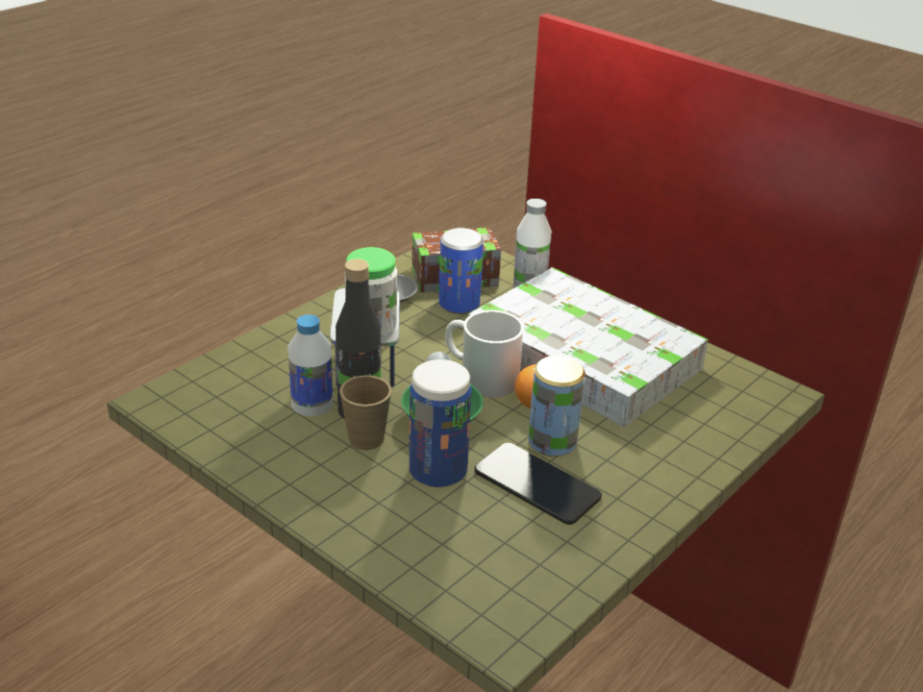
The camera sees the jar located at 439,423 at a depth of 1.35 meters.
The camera sees the spot at pixel 498,270 at a depth of 1.82 meters.
The camera sees the can located at 556,406 at a depth of 1.43 meters.
The camera sees the box located at 603,342 at a depth of 1.61 meters.
The camera sees the spot at pixel 331,625 at a depth of 2.32 meters.
The camera sees the spot at pixel 197,264 at a depth of 3.54 meters.
For the spot at pixel 20,73 versus the bottle located at 532,243, closer to the camera is the bottle located at 532,243.
The camera is separated from the spot at pixel 265,53 by 5.17 meters.
